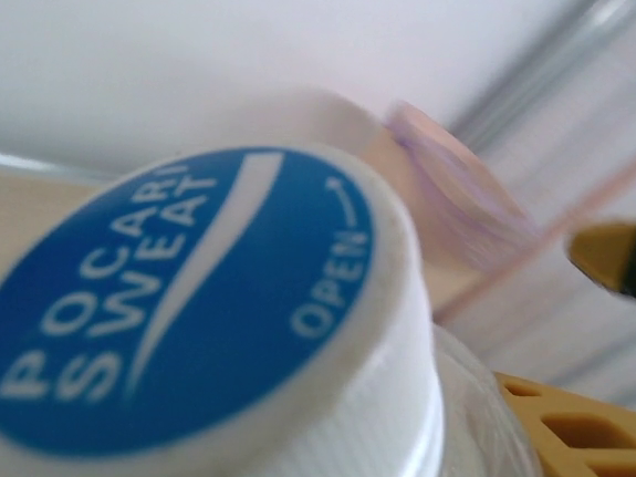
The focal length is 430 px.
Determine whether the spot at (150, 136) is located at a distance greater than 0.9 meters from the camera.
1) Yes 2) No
2
